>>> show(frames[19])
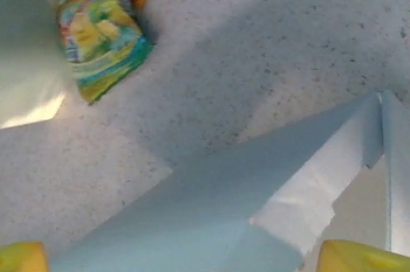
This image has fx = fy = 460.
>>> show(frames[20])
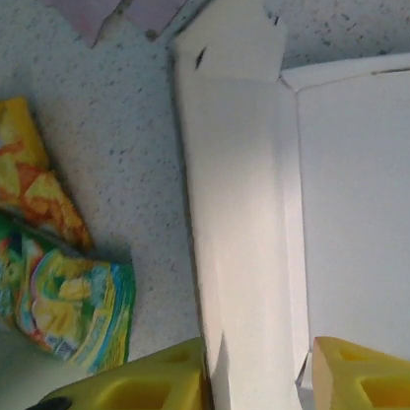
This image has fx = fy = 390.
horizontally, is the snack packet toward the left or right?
Left
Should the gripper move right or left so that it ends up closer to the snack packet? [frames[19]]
Left
